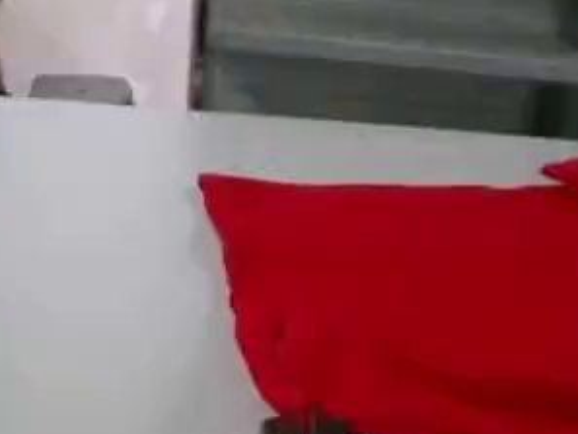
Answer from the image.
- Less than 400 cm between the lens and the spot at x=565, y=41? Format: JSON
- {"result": true}
